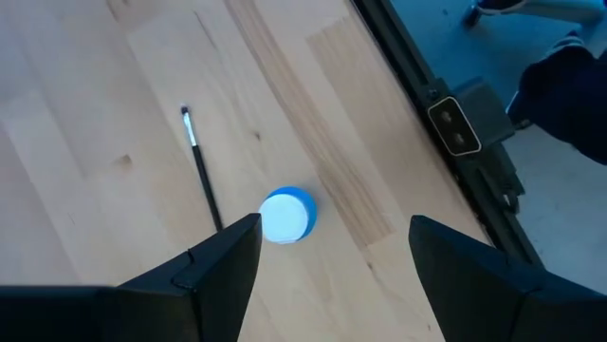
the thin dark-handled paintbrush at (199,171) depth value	0.265 meters
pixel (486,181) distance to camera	0.247 meters
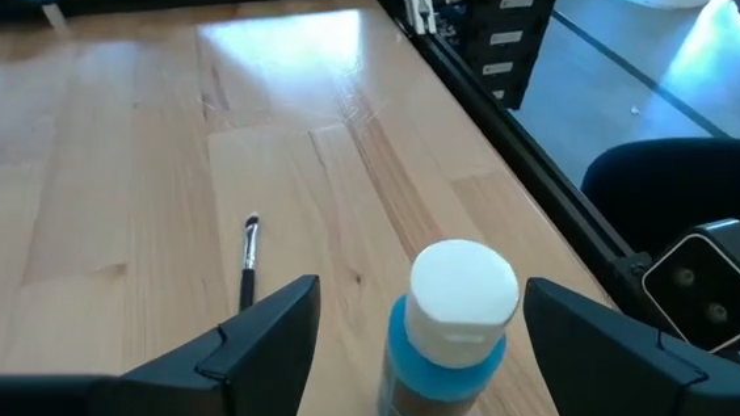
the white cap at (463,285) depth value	0.101 meters
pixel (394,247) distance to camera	0.233 meters
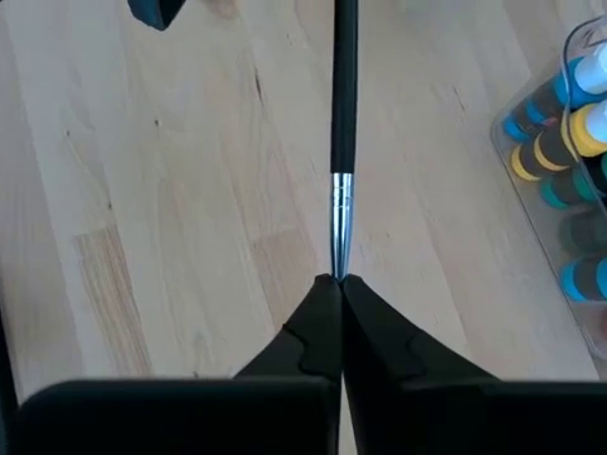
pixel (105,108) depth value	0.330 meters
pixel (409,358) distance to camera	0.064 meters
